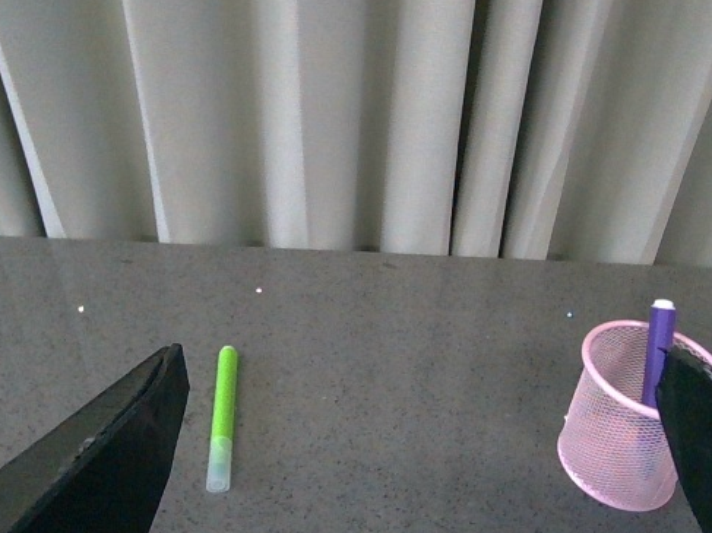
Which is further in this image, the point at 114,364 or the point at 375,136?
the point at 375,136

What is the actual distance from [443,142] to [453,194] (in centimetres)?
7.8

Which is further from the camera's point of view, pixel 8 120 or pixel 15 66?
pixel 8 120

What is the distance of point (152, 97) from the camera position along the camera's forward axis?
0.56 metres

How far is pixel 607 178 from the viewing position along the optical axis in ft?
2.13

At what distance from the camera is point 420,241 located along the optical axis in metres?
0.66

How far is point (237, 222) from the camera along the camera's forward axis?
695 mm

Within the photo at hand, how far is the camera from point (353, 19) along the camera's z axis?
53.6cm

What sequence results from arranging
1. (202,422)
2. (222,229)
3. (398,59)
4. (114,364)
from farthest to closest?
(222,229)
(398,59)
(114,364)
(202,422)

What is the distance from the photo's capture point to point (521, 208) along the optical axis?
637mm

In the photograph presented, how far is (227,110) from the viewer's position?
0.61 meters

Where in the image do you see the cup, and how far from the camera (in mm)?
(620, 422), 361 mm

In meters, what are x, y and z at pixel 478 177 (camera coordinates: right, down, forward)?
(0.129, -0.094, 0.609)

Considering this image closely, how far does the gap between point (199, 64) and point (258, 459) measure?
37.5cm

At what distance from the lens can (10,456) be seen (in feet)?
1.37

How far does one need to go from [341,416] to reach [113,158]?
1.302 feet

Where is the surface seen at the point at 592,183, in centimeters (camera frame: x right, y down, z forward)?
(27.0, -9.5, 65.7)

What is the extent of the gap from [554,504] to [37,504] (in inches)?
15.79
